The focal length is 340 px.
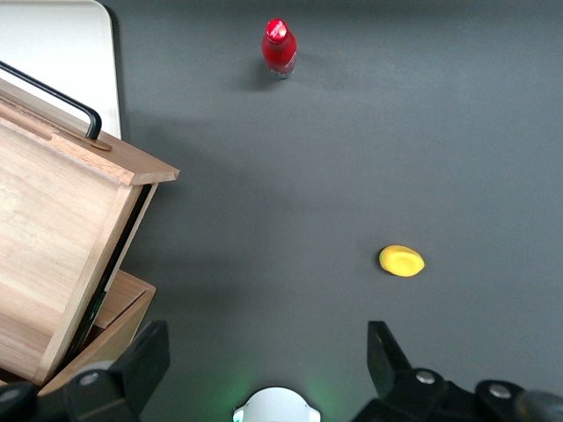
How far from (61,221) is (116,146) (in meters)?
0.133

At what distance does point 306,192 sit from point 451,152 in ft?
0.932

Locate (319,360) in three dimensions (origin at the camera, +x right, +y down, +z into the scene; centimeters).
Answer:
(7.3, 32.0, 72.2)

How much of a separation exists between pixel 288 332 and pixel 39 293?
447 mm

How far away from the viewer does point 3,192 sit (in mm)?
449

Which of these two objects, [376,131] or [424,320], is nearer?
[376,131]

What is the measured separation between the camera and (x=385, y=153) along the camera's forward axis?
638 millimetres

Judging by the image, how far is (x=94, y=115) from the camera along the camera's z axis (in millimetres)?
375

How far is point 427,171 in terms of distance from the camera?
64.4 cm

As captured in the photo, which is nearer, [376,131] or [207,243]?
[376,131]

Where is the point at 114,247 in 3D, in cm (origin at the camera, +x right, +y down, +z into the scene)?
(-21.9, 4.6, 43.3)

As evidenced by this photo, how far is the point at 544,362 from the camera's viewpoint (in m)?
0.716

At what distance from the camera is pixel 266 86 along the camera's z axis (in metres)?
0.618

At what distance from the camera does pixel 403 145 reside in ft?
2.083

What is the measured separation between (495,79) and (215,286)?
661 mm

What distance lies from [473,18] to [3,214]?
803mm

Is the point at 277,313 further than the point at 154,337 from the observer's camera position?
Yes

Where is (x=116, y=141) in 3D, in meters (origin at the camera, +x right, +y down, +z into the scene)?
(-0.232, -0.095, 0.461)

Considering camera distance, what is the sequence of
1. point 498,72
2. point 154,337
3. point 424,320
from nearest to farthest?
point 154,337 → point 498,72 → point 424,320

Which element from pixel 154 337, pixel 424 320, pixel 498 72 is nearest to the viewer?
pixel 154 337

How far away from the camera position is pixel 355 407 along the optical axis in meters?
0.743

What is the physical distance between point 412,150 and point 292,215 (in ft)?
0.845

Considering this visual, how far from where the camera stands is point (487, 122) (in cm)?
62.5
